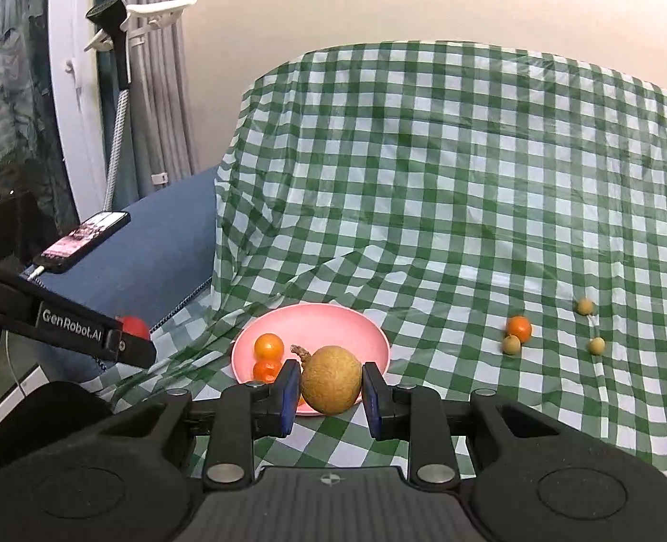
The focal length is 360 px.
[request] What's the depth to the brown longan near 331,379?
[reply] 13.1 centimetres, roughly.
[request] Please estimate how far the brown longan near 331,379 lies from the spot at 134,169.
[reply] It's about 99.8 centimetres.
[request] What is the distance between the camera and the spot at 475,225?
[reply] 63.0 centimetres.
